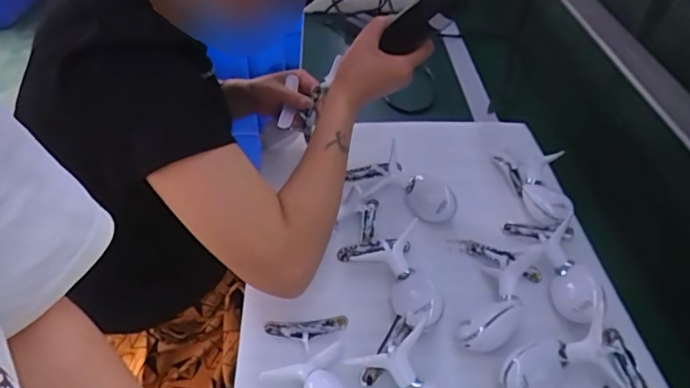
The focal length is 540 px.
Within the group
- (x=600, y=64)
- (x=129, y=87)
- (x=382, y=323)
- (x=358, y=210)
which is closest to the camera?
(x=129, y=87)

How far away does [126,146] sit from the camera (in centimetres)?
53.6

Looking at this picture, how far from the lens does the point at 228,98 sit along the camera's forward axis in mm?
777

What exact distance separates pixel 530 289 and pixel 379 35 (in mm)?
329

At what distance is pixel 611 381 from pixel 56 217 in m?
0.483

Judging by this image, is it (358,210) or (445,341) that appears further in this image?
(358,210)

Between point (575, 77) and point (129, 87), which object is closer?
point (129, 87)

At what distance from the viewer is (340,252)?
0.638 meters

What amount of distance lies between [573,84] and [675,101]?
0.249 metres

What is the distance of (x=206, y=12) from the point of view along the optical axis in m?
0.693

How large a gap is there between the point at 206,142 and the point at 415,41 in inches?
9.51

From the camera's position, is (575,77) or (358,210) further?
(575,77)

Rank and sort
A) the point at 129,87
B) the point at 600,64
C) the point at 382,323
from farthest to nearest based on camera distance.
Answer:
the point at 600,64 > the point at 382,323 > the point at 129,87

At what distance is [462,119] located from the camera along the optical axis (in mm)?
874

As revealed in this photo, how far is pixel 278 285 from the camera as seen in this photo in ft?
1.756

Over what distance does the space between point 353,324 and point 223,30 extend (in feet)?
1.368

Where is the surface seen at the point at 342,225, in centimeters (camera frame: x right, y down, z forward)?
(-0.3, 3.8, 65.8)

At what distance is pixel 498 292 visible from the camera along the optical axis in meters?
0.573

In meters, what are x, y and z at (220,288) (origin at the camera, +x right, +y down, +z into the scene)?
(-0.170, 0.128, 0.746)

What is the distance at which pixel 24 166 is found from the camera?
26.5cm

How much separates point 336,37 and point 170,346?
75.2cm

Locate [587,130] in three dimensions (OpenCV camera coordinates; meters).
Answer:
(0.627, -0.166, 1.403)

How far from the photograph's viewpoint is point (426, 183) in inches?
27.83
